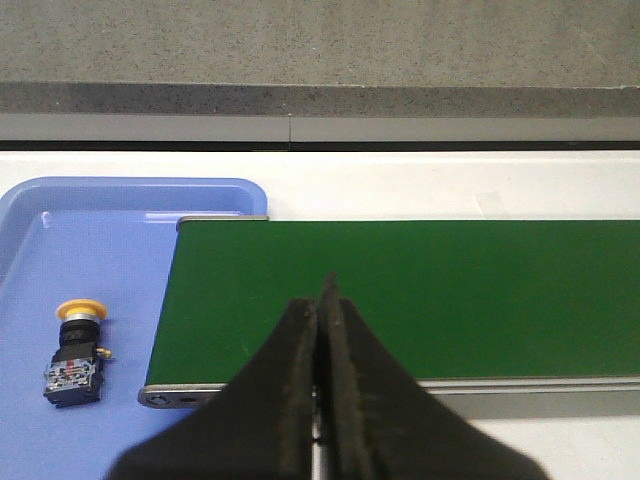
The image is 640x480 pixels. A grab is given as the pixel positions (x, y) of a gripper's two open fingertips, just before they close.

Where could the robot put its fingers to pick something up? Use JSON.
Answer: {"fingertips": [[46, 362], [126, 352]]}

